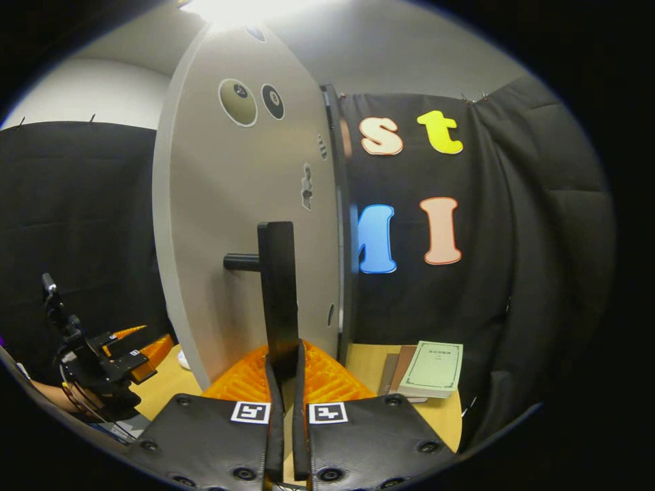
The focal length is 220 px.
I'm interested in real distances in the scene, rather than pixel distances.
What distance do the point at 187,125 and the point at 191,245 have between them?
0.227 feet

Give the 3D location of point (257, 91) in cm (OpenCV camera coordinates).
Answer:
(-5.1, -15.3, 13.5)

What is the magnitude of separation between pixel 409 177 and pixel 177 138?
0.883 metres

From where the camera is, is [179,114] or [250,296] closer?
[179,114]

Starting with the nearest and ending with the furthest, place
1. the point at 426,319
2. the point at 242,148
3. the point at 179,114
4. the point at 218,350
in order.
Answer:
the point at 179,114, the point at 218,350, the point at 242,148, the point at 426,319

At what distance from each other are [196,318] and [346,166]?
0.375 meters

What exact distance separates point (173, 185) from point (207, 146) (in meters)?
0.035

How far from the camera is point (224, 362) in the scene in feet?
0.313

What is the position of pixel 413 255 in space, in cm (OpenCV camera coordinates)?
(34.3, 4.2, 80.7)

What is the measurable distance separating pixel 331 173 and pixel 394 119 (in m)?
0.758

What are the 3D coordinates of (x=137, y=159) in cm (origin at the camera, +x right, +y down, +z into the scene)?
(-82.0, -45.8, 61.2)

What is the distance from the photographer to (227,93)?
9.8cm

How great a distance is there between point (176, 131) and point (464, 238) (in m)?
0.935

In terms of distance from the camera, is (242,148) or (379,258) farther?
(379,258)

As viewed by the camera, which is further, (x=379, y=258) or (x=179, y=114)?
(x=379, y=258)

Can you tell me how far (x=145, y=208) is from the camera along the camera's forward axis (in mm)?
659

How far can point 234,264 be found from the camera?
10.4cm

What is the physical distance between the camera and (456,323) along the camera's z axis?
75.6 centimetres

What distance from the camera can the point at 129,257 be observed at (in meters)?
0.578

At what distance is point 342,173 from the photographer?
1.242 ft

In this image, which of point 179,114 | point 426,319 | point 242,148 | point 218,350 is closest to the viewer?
point 179,114

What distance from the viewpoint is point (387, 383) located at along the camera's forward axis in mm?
524

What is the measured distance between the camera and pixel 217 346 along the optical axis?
9.3cm
